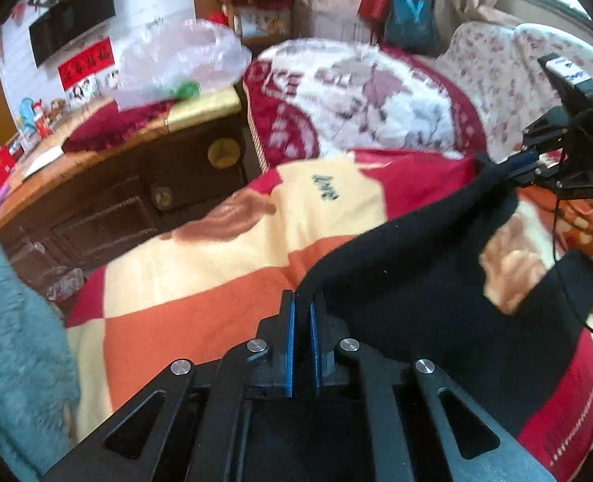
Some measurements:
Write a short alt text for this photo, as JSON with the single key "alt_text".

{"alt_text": "A black gripper holding dark fabric above a colourful patterned blanket in a cluttered room"}

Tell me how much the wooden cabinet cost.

Can't tell from the photo

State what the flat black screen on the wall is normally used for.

Watching programmes or videos

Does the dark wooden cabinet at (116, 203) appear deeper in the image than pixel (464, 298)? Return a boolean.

true

